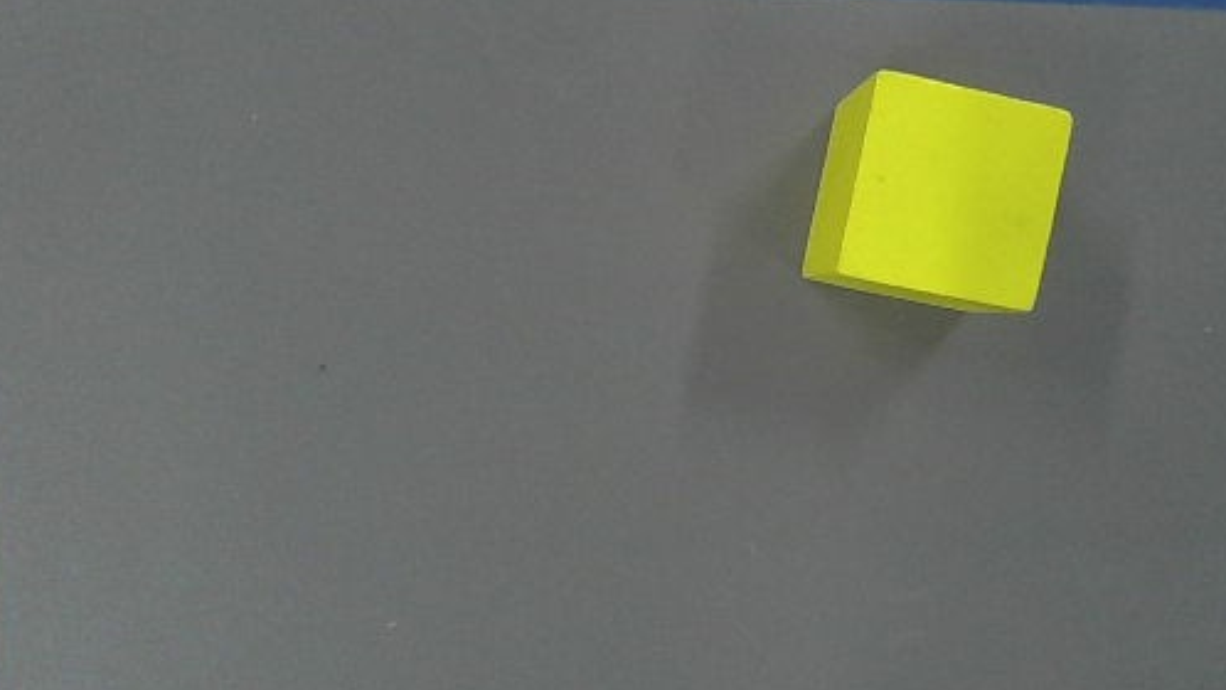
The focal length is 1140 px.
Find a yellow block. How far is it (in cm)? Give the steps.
Location: (941, 173)
Opposite edges: (916, 299), (961, 87)
Apparent span = sqrt((961 - 916)**2 + (299 - 87)**2) = 217 px
Real span ~ 5.1 cm
Distance from the camera = focal length * real span / apparent span = 1140 * 5.1 / 217 = 26.8 cm
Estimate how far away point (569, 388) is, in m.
0.313
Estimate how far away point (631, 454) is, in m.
0.316
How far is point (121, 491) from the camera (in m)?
0.302
